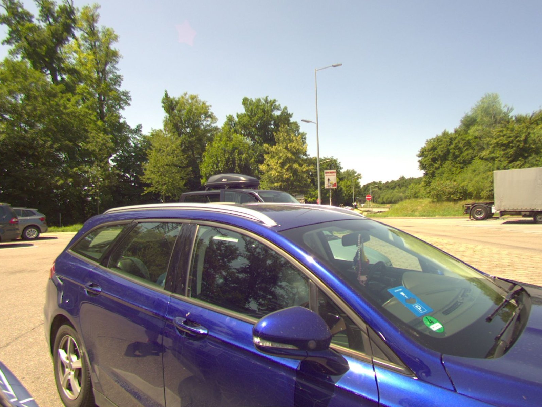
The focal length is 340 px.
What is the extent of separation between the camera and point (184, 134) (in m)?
47.2

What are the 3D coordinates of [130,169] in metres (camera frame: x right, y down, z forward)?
(-15.64, -3.69, 37.31)

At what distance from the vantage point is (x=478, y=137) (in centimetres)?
4772

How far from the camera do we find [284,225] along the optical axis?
98.4 inches

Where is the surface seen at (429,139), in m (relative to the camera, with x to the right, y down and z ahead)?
(24.08, -9.43, 51.56)

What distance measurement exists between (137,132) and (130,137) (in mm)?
1074

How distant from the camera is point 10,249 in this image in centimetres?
1256

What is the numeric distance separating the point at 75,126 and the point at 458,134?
48.3m

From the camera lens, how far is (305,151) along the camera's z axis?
951 inches

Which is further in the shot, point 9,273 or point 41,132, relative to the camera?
point 41,132

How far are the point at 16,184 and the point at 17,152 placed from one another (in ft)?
10.4

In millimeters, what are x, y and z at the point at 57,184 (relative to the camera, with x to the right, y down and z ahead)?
(-15378, -1347, 24120)

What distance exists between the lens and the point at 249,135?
7250 cm

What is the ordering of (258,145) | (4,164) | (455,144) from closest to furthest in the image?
1. (4,164)
2. (455,144)
3. (258,145)

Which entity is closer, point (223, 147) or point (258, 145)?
point (223, 147)

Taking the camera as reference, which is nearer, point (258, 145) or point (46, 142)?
point (46, 142)

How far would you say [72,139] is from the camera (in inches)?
1051

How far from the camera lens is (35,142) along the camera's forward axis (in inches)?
992

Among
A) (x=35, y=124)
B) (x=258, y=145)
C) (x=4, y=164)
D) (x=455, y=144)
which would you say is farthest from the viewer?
(x=258, y=145)

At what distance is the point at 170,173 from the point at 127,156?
9.04 metres

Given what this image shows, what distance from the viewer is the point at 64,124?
86.0 feet

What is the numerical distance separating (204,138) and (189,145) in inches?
212

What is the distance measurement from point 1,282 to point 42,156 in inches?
983
